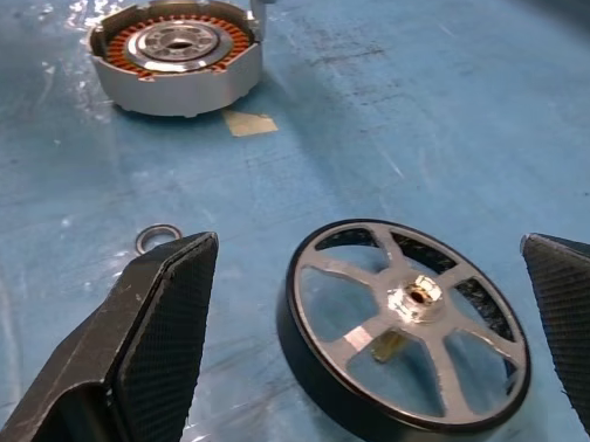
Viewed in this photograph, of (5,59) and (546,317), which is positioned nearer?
(546,317)

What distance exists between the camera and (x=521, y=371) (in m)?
0.141

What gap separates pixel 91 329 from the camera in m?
0.066

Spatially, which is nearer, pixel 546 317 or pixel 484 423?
pixel 546 317

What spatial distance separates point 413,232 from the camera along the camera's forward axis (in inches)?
7.10

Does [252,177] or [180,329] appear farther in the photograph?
[252,177]

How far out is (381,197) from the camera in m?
0.222

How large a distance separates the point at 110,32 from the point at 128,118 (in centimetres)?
5.2

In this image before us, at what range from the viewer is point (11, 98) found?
0.897 feet

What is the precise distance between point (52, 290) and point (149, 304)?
13.7 cm

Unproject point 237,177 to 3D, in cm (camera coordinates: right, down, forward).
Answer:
(-2.8, -2.2, 22.9)

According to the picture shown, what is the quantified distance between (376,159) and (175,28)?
0.462ft

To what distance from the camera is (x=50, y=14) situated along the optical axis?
1.130 feet

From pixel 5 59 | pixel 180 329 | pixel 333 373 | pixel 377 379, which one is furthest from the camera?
pixel 5 59

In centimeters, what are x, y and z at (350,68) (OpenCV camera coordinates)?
(3.7, -10.1, 30.2)

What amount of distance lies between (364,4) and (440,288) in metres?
0.300

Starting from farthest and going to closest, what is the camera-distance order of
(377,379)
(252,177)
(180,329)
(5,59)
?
(5,59), (252,177), (377,379), (180,329)

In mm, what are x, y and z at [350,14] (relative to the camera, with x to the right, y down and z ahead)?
(44, -165, 362)

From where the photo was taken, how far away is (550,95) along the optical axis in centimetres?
29.4

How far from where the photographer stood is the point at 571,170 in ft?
0.800

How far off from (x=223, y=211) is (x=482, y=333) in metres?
0.121

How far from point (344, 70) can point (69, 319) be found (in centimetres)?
21.6

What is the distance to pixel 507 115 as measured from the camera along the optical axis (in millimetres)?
275
